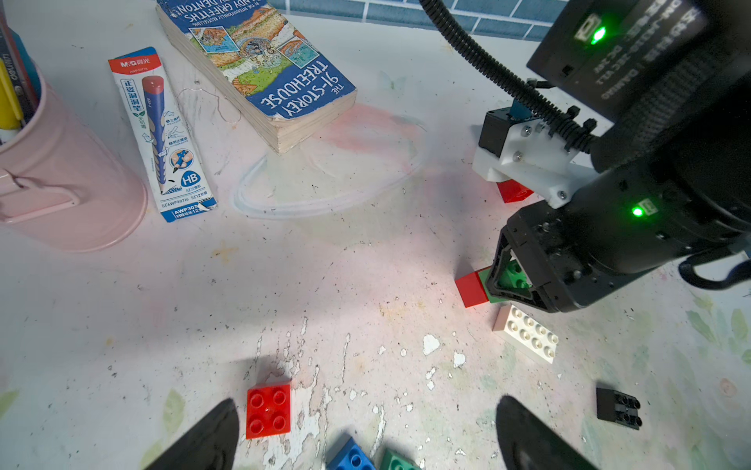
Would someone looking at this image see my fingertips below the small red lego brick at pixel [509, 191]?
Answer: yes
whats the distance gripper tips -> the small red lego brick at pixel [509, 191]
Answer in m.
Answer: 0.344 m
